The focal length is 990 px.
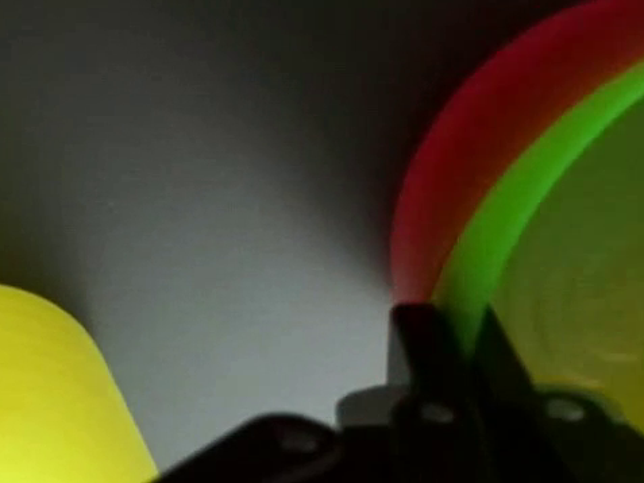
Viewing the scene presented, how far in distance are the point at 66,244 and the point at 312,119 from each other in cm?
5.5

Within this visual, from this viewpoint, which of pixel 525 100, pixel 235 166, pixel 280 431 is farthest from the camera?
pixel 235 166

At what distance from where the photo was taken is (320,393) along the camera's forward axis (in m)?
0.241

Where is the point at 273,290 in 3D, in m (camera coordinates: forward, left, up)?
(0.220, 0.011, -0.011)

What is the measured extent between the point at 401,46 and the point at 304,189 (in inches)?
1.39

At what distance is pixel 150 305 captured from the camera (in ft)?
0.691

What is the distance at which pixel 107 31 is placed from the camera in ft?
0.578

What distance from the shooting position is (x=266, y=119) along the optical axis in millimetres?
196

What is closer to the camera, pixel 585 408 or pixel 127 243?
pixel 585 408

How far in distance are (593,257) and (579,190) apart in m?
0.017

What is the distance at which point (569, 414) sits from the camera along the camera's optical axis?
128 mm

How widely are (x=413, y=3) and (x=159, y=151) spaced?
57 mm

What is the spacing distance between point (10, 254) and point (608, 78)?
0.116m

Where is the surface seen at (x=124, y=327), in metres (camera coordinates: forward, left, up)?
(0.212, 0.043, -0.019)

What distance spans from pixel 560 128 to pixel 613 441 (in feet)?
0.176

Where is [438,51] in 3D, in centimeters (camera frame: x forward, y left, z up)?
(20.1, -2.3, 3.8)

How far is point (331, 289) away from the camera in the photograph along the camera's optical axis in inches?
8.85

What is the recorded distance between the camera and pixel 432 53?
201mm

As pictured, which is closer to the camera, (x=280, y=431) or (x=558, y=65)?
(x=280, y=431)

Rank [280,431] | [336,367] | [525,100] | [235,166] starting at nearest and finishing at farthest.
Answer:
[280,431]
[525,100]
[235,166]
[336,367]

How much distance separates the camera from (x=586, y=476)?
10.9 cm

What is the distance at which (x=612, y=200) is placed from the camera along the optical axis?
0.218 meters

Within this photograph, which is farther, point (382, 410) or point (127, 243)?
point (127, 243)
